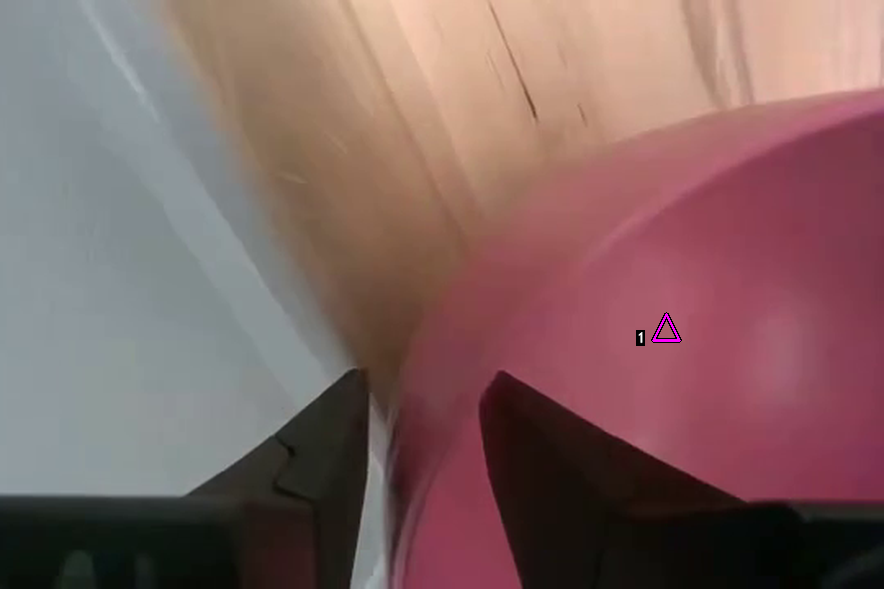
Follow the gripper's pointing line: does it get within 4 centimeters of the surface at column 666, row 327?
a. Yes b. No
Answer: b. No
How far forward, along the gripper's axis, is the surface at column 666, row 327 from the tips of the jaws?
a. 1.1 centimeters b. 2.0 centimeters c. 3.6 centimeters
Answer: c. 3.6 centimeters
